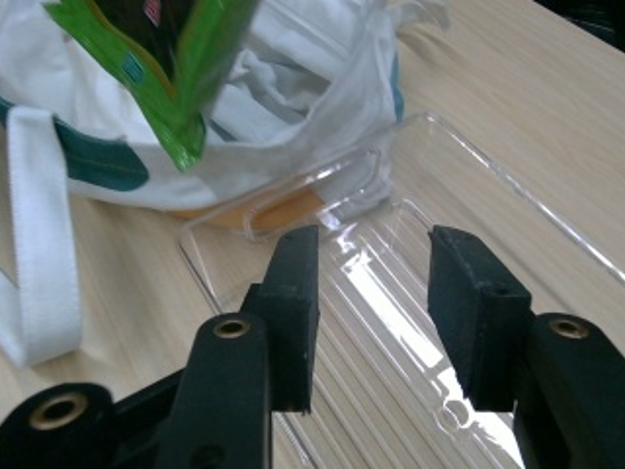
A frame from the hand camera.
<question>Please tell me the depth of the tray at 395,323 as seen from the camera. Answer in a sentence.</question>
<answer>The camera is 9.7 inches from the tray at 395,323.</answer>
<question>How much larger is the depth of the bag at 299,88 than that of the spot at pixel 422,436? Answer in a sentence.</question>
<answer>It's 4.7 inches deeper.</answer>
<question>depth check: the spot at pixel 215,167 beyond the packet at 166,73? True or false?</question>
<answer>True</answer>
<question>Relative to the camera, is the spot at pixel 368,233 nearer than the spot at pixel 260,77? True or false?</question>
<answer>True</answer>
<question>does the spot at pixel 374,383 sit closer to the lens than the spot at pixel 620,194 does
True or false?</question>
<answer>True</answer>
<question>What's the depth to the spot at pixel 63,268? Tell me briefly.</question>
<answer>Looks like 8.3 inches.</answer>
<question>Please determine how far apart the packet at 166,73 and the spot at pixel 260,77 are. Tell me briefly.</question>
<answer>Around 7.3 inches.</answer>
